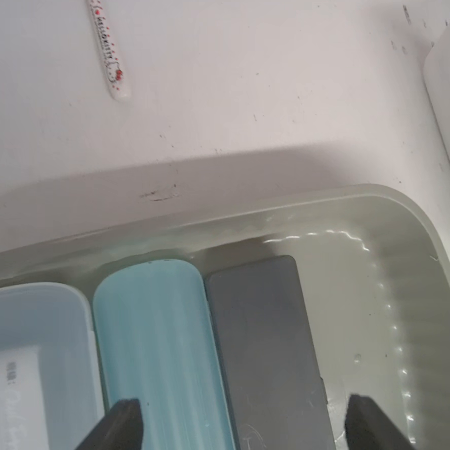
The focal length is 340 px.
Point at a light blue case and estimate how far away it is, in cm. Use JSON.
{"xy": [160, 362], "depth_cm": 21.9}
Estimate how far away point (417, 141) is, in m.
0.345
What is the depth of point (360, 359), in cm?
28.0
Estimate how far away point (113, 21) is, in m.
0.286
